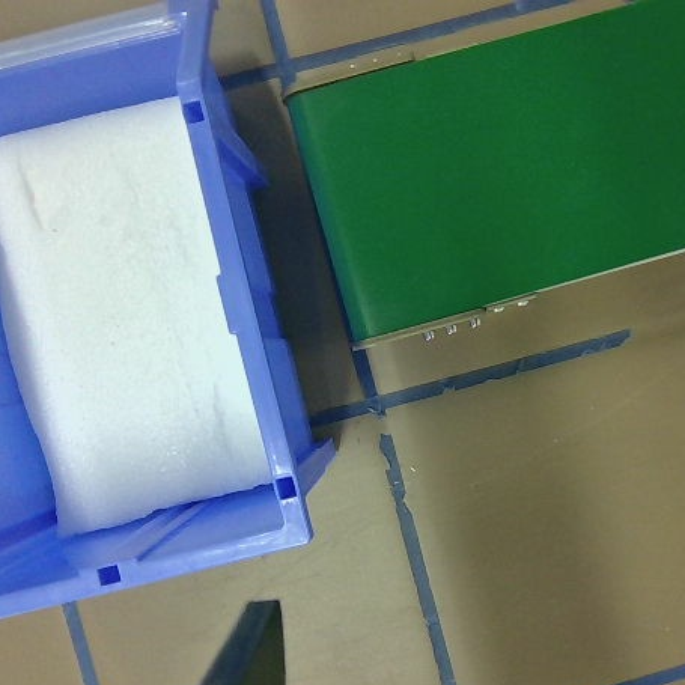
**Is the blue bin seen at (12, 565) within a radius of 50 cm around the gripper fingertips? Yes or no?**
Yes

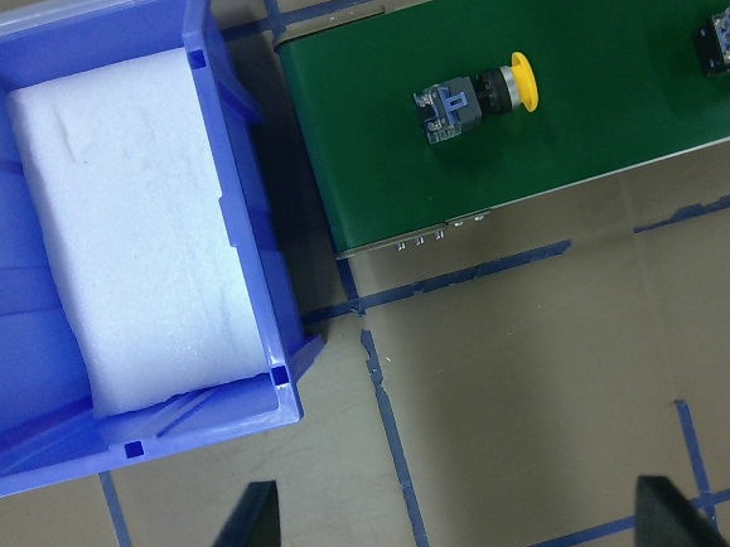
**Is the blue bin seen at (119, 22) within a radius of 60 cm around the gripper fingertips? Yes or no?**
Yes

